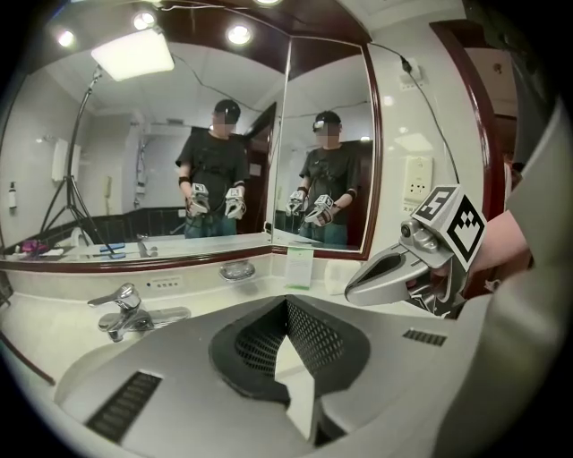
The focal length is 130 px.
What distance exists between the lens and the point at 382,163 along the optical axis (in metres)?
0.409

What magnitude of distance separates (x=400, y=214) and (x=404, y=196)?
0.206 feet

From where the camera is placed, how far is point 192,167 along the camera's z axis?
0.794 metres

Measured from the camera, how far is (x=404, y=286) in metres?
0.105

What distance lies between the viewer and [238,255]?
1.410 feet

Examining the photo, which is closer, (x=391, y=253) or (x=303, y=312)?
(x=303, y=312)

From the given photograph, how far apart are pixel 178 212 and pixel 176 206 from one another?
0.111 m

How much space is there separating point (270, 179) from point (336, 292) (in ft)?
2.962

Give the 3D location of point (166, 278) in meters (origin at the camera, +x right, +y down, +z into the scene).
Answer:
(-0.347, 0.151, 0.306)

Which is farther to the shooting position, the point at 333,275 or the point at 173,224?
the point at 173,224

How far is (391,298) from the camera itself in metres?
0.112

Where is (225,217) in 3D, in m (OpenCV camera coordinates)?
(-0.458, -0.074, 0.996)

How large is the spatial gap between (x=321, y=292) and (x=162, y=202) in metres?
2.561

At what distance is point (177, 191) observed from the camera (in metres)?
1.842

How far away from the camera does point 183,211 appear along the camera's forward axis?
1976 mm

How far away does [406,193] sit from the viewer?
0.355 m

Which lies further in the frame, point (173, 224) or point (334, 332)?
point (173, 224)
